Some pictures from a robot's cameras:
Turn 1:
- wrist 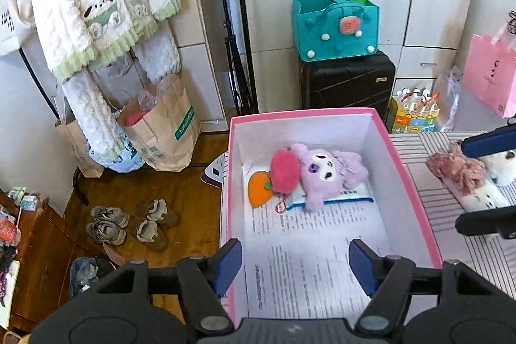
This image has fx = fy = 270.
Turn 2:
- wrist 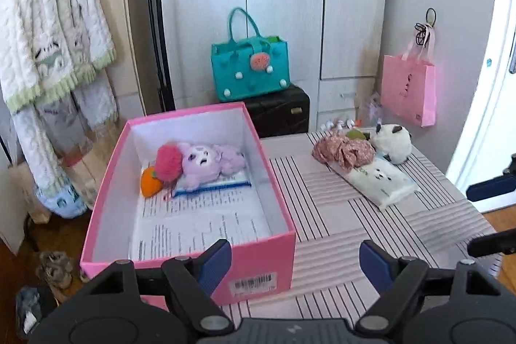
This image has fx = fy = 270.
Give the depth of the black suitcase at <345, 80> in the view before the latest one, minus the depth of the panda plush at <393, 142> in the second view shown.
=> 45.0 centimeters
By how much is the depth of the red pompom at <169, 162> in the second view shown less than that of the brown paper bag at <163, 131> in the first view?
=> 56.8 centimeters
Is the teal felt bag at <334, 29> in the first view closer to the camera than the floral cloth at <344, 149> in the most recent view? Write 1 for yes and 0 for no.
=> 0
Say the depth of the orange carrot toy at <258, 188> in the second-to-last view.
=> 37.5 centimeters
